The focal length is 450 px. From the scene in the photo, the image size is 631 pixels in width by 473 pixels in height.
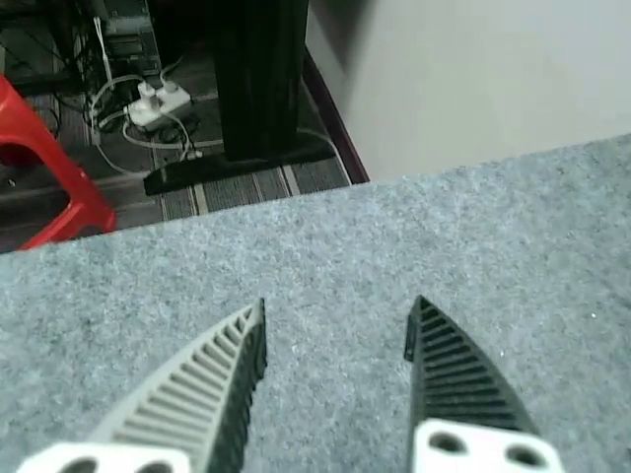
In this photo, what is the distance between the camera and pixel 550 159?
35.3 centimetres

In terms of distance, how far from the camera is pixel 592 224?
0.338m

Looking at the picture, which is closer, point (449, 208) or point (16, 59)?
point (449, 208)

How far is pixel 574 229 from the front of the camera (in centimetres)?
33.6

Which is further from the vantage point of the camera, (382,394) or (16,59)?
(16,59)

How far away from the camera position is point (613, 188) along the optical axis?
351mm

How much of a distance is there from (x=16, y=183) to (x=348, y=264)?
1136 mm

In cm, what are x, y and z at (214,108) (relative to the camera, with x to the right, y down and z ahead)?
(-27.6, -38.1, 135.8)

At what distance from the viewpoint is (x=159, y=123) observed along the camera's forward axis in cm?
129.6

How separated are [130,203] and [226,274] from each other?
3.257ft

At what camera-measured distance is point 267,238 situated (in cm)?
30.9

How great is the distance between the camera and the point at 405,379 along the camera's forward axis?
0.929ft

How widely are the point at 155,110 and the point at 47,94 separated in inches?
12.51

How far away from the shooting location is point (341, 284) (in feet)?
0.994

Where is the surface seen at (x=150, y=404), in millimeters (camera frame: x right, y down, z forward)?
(-30, 33, 87)

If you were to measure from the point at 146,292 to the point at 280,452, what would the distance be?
0.128m

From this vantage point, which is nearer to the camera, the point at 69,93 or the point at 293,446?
the point at 293,446

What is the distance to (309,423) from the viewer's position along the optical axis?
0.270 meters

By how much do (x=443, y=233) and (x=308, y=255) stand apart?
0.329ft

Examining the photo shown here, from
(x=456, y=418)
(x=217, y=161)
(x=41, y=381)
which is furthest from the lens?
(x=217, y=161)

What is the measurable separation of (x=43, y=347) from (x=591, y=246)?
0.377 meters

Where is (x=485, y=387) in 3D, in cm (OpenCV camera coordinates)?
(3.5, 2.9, 8.6)

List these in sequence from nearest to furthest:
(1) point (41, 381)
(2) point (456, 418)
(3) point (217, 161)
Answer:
(2) point (456, 418), (1) point (41, 381), (3) point (217, 161)
